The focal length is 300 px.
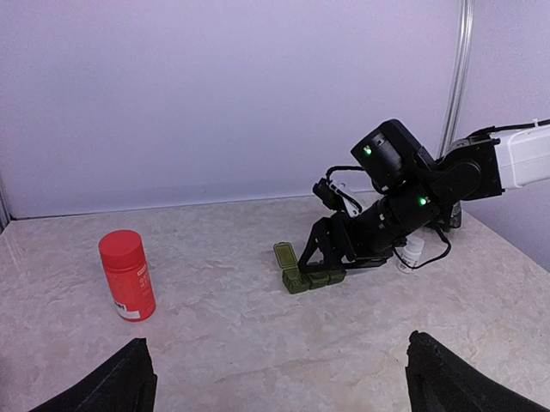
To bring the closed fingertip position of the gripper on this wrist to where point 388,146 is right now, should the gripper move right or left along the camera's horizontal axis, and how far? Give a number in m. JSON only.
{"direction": "right", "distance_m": 0.121}

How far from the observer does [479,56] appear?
2.150 feet

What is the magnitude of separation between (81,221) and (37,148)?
0.601ft

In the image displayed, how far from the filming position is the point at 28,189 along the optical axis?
50.6 cm

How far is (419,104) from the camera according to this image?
736 mm

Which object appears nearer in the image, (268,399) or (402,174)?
(268,399)

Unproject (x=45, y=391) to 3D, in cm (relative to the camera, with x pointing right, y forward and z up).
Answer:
(-24.7, 21.5, -19.9)

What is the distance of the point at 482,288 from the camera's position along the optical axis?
43.1 centimetres

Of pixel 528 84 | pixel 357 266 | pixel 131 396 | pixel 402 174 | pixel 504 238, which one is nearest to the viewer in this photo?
pixel 131 396

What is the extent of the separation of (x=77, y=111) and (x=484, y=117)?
99.1 centimetres

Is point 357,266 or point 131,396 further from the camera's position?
point 357,266

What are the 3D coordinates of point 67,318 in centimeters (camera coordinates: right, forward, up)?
(-27.4, 31.4, -14.7)

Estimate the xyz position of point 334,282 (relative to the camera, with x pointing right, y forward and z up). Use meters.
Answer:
(0.087, 0.436, -0.113)

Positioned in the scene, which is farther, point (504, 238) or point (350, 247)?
point (504, 238)

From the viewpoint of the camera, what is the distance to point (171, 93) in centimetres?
53.5

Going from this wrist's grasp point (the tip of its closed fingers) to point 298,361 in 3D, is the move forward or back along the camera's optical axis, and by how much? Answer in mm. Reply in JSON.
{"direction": "forward", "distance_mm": 216}

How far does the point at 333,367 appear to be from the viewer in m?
0.30

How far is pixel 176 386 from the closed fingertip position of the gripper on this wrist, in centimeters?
24.2

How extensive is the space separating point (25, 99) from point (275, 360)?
0.63 m

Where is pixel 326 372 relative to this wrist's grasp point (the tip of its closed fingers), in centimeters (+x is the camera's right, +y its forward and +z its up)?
(5.4, 20.4, -13.3)

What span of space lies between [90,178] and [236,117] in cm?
33.4

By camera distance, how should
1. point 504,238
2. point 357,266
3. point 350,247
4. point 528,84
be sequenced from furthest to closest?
1. point 504,238
2. point 528,84
3. point 357,266
4. point 350,247

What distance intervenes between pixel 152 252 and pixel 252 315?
0.673 feet

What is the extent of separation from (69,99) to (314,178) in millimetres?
577

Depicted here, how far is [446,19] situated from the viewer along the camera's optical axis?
0.64 meters

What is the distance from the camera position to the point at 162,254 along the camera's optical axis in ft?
1.52

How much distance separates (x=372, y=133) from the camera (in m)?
0.32
